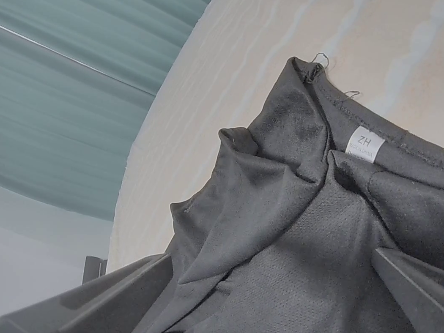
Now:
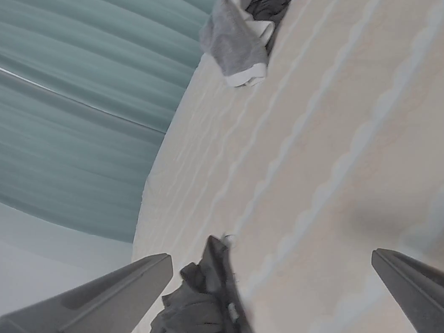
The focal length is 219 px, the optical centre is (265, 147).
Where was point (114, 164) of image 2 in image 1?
[99, 130]
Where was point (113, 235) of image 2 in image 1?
[93, 212]
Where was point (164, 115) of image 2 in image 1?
[157, 77]
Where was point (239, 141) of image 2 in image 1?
out of view
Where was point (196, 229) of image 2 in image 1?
[230, 113]
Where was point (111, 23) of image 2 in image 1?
out of view
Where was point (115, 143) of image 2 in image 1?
[102, 106]
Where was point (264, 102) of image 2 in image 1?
out of view
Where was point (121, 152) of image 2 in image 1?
[107, 117]
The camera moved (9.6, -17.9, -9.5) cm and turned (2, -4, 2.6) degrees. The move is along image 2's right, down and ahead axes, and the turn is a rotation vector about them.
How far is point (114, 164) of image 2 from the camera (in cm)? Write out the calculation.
In image 1: (99, 130)
Lens distortion: too large to triangulate
Estimated depth ~ 175.5 cm
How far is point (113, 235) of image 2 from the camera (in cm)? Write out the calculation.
In image 1: (93, 212)
Lens distortion: too large to triangulate
Estimated depth ~ 215.4 cm
